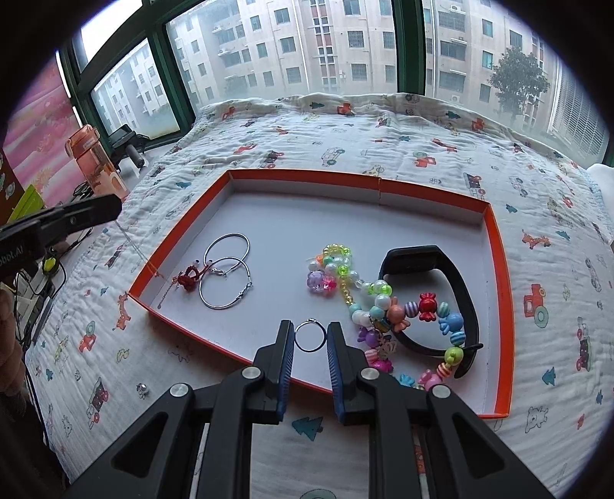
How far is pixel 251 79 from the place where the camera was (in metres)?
0.429

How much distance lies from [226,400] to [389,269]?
5.38 inches

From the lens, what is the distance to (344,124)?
370 mm

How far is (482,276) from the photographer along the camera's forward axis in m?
0.162

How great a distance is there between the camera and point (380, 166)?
0.276m

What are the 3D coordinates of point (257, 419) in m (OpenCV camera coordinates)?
(-0.017, 0.052, 0.066)

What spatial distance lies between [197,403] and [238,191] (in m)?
0.264

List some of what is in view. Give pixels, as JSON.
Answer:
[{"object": "small ring", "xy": [310, 335]}]

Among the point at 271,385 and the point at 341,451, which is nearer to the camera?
the point at 271,385

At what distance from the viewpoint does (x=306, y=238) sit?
8.43 inches

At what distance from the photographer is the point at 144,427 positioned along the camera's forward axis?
1.83 inches

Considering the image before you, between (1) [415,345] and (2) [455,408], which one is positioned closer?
(2) [455,408]

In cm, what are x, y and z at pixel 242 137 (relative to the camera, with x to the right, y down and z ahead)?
(-12.5, -24.3, 38.9)

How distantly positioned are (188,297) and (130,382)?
102 millimetres

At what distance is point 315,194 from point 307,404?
204 millimetres

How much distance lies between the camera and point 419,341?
0.142m

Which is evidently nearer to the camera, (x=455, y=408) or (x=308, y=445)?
(x=455, y=408)

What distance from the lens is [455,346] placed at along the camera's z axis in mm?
109
